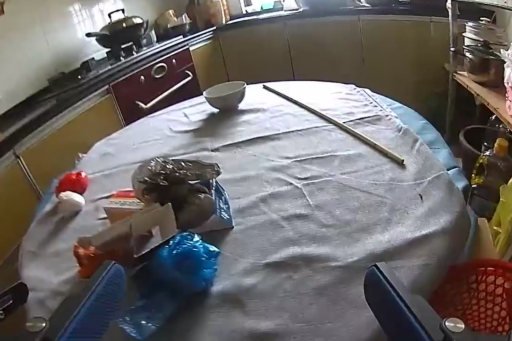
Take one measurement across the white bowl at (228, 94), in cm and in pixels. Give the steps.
Actual size ≈ 10.1 cm
Edges: (205, 97), (244, 94)
Size in the image = √((244 − 205)² + (97 − 94)²) = 39 px
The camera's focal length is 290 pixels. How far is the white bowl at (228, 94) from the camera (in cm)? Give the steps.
Depth = focal length × actual size ÷ size in the image = 290 × 10.1 ÷ 39 = 75.1 cm
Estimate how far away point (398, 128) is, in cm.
47.7
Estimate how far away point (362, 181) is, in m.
0.40
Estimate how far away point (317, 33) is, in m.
1.43
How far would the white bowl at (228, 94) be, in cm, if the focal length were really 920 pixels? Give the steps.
Depth = focal length × actual size ÷ size in the image = 920 × 10.1 ÷ 39 = 238.3 cm
